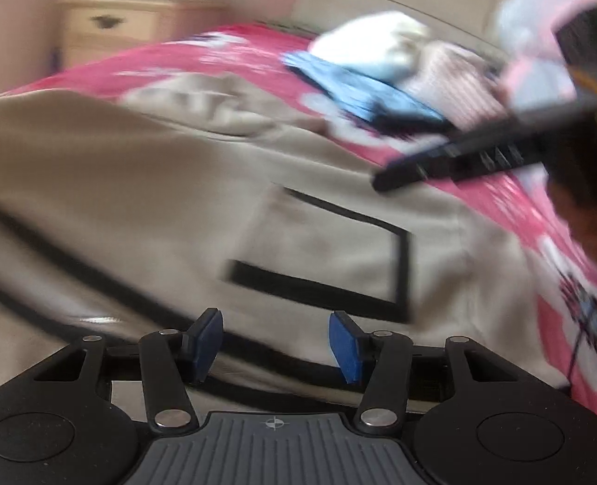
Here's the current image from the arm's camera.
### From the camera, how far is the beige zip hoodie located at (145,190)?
240mm

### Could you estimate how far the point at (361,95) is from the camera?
506mm

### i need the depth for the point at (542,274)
331mm

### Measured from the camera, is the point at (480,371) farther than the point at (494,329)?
no

